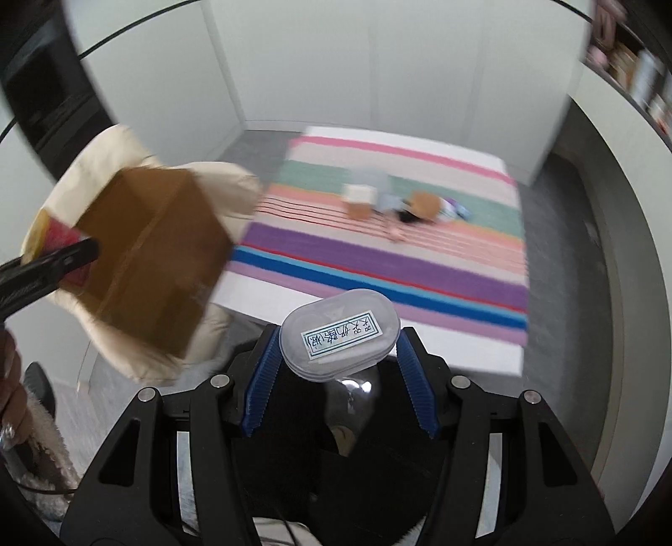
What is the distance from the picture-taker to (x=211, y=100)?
3.768ft

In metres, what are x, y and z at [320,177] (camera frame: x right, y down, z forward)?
(-0.038, -0.197, 0.553)

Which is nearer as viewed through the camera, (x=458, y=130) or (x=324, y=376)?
(x=324, y=376)

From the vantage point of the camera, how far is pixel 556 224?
0.967 metres

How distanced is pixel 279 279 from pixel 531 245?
1.096m

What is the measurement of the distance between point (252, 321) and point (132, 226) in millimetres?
424

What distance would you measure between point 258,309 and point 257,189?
0.272 meters

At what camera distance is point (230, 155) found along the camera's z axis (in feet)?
4.614

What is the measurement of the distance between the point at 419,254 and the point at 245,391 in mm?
412

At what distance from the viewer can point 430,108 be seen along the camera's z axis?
102.0 centimetres

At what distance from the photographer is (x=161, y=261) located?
332 millimetres

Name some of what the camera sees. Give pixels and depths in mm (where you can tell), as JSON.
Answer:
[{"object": "clear oval plastic case", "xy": [339, 331]}, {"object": "striped cloth", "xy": [378, 261], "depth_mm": 441}]

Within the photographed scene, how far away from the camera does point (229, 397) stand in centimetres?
7.0

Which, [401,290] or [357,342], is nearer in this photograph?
[357,342]

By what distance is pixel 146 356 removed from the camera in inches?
13.86

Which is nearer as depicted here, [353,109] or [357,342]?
[357,342]

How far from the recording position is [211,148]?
1.330 m

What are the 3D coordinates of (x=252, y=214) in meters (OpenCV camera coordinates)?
(-0.195, -0.118, 0.566)
